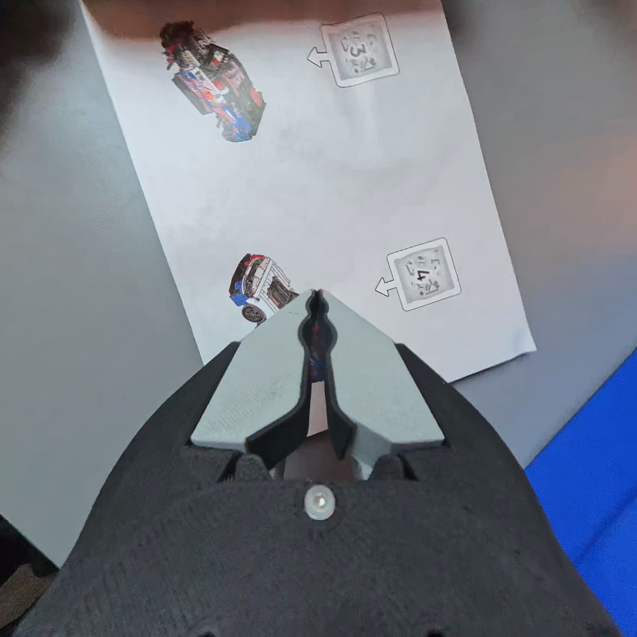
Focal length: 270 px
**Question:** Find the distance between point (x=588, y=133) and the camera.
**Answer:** 7.0 inches or so.

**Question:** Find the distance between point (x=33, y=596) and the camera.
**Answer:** 9.2 inches or so.

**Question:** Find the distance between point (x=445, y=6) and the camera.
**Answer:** 6.4 inches or so.

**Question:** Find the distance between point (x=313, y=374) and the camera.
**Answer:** 6.1 inches or so.

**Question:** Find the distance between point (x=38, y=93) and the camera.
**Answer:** 5.4 inches or so.

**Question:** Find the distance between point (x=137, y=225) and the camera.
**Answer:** 5.7 inches or so.

